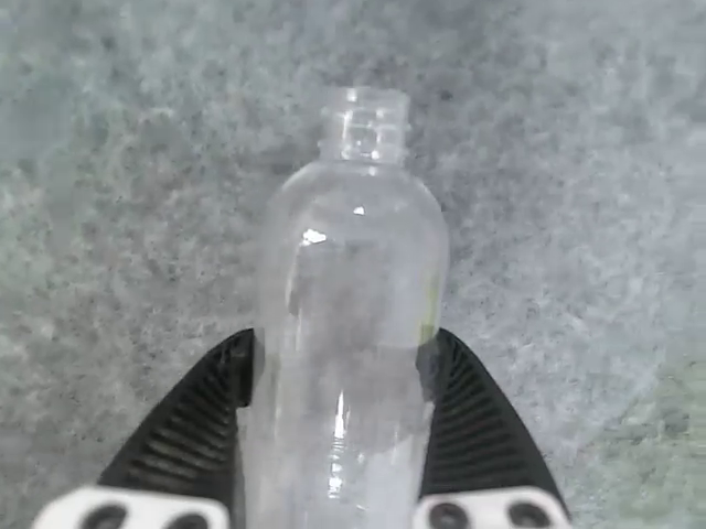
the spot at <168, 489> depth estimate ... 3 inches.
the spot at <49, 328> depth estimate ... 6 inches.
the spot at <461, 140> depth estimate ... 7 inches.
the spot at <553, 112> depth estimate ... 7 inches.
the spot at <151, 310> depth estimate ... 6 inches.
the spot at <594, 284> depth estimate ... 8 inches.
